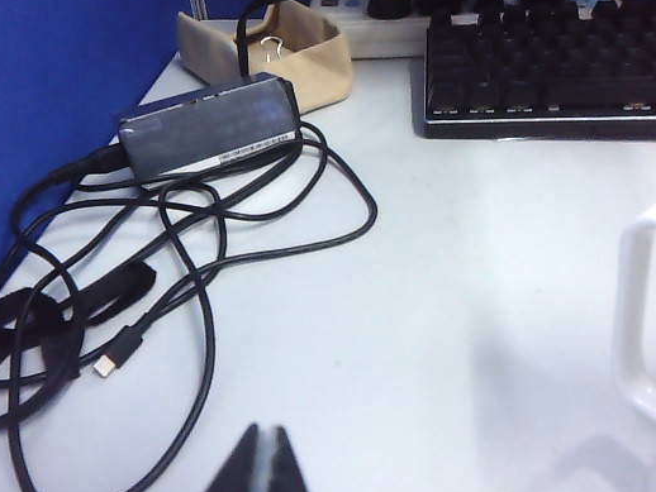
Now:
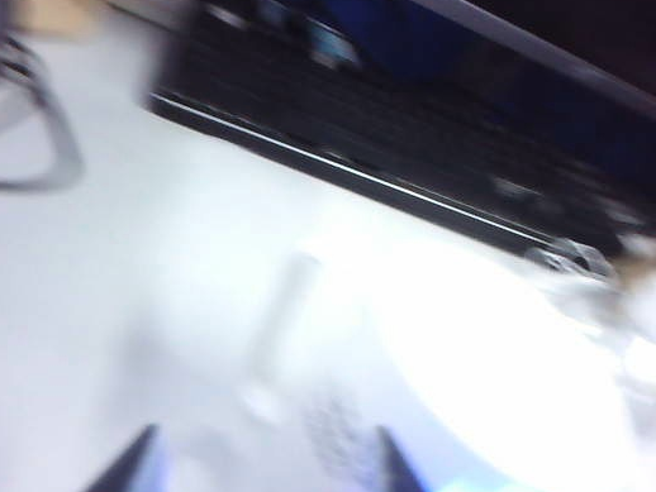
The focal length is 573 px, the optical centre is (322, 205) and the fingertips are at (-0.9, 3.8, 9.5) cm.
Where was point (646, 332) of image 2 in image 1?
out of view
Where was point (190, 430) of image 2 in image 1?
[584, 443]
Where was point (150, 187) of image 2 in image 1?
[450, 208]
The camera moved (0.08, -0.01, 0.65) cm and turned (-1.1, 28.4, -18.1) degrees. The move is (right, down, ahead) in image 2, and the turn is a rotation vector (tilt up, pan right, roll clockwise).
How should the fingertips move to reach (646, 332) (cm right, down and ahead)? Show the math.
In image 1: out of view, so can't triangulate
Depth by eye ~ 28.7 cm
Right of the camera = (x - centre x) * depth / focal length = (646 - 322) * 28.7 / 573 = 16.2 cm
Down from the camera = (y - centre y) * depth / focal length = (332 - 205) * 28.7 / 573 = 6.4 cm
From the fingertips = (right, down, depth) - fingertips = (16.2, 6.4, 28.7) - (-0.9, 3.8, 9.5) = (17.1, 2.6, 19.2) cm
Between the fingers? no
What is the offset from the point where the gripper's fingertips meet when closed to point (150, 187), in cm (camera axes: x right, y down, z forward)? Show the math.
In image 1: (450, 208)
Lens distortion: small
Corrected for the turn = (450, 208) rotated by (1.1, -28.4, 18.1) degrees = (159, 191)
Parallax in x = 159 - 150 = 9 px, too small to triangulate
Depth by eye ~ 33.6 cm
Right of the camera = (x - centre x) * depth / focal length = (150 - 322) * 33.6 / 573 = -10.1 cm
Down from the camera = (y - centre y) * depth / focal length = (187 - 205) * 33.6 / 573 = -1.1 cm
From the fingertips = (right, down, depth) - fingertips = (-10.1, -1.1, 33.6) - (-0.9, 3.8, 9.5) = (-9.2, -4.9, 24.1) cm
Between the fingers? no
